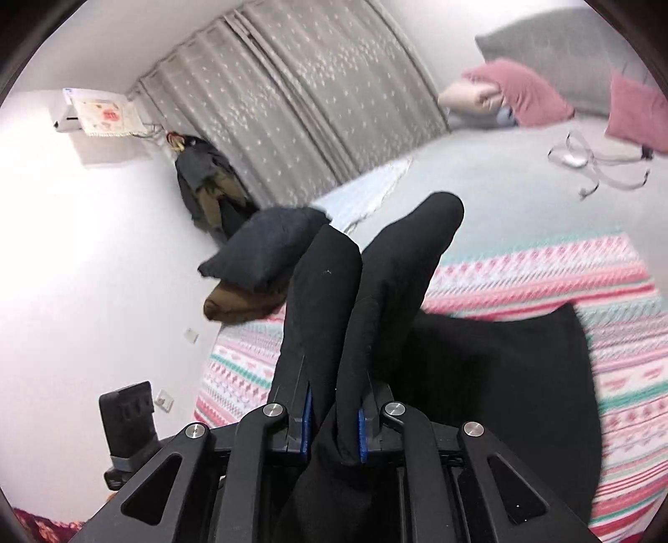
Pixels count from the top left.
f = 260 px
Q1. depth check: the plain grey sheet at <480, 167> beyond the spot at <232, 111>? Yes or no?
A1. no

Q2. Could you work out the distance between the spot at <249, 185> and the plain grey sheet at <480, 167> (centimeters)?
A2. Around 205.3 cm, point to point.

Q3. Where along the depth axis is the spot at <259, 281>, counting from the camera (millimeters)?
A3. I'd say 610 mm.

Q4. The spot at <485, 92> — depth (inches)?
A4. Approximately 33.6 in.

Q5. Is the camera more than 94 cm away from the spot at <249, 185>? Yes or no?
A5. yes

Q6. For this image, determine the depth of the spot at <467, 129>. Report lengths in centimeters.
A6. The spot at <467, 129> sits about 122.9 cm away.

